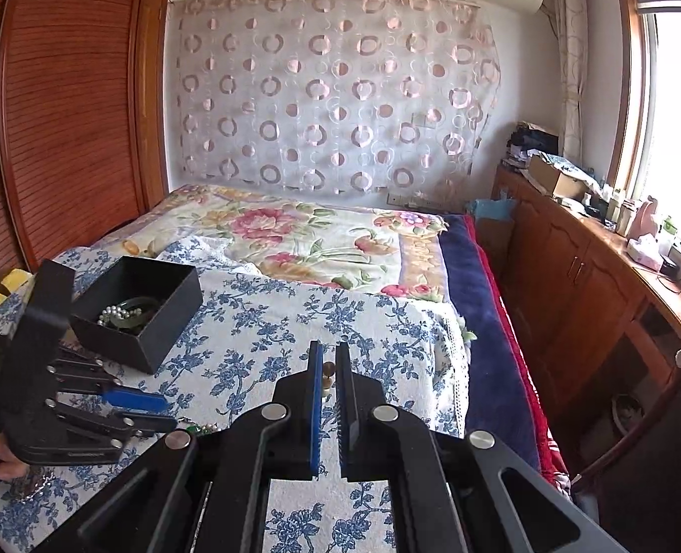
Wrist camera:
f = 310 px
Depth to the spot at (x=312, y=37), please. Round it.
That's 156 centimetres.

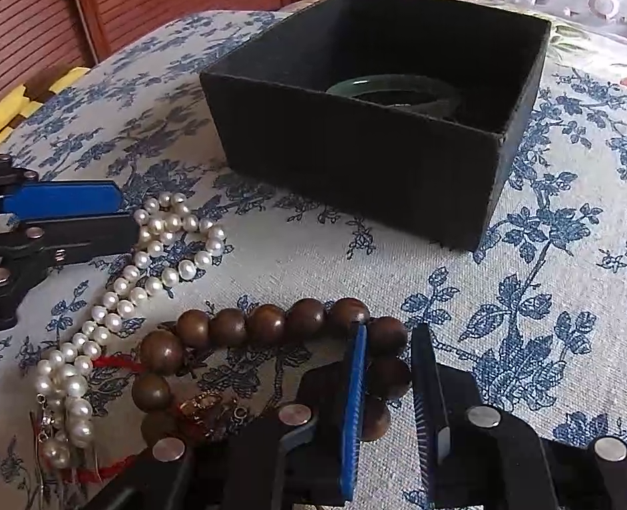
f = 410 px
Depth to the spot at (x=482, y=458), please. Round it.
That's 7 centimetres.

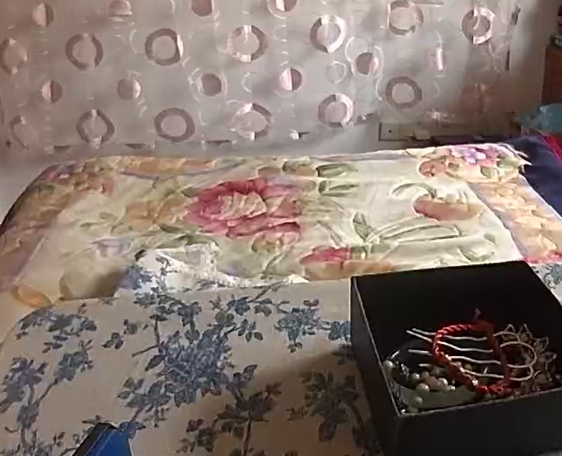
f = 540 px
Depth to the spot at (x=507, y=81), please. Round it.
That's 212 centimetres.

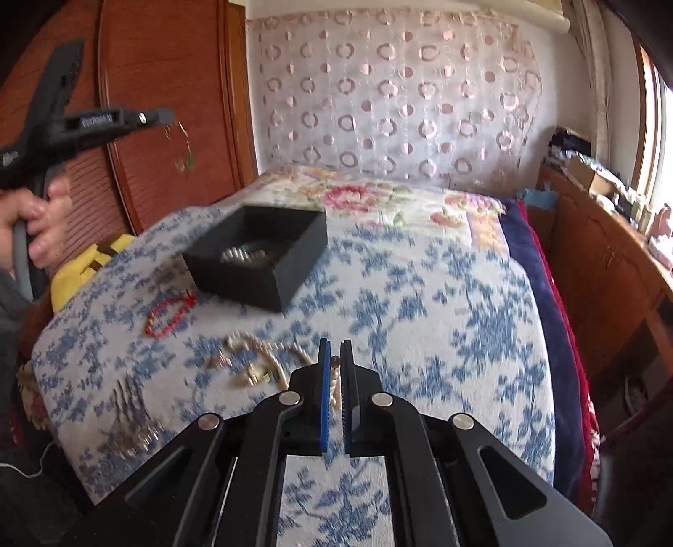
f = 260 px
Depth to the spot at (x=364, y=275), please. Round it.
That's 30 centimetres.

